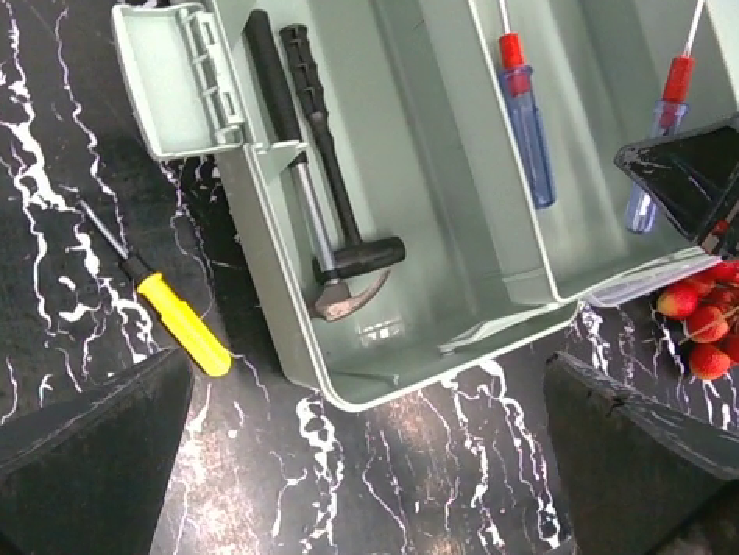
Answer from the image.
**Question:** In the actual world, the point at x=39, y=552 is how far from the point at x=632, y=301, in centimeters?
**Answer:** 63.8 centimeters

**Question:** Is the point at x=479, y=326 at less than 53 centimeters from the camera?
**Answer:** yes

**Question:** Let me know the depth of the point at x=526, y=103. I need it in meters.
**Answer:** 0.406 meters

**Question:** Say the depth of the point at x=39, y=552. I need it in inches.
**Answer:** 3.2 inches

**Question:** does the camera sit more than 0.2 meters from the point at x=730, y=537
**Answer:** no

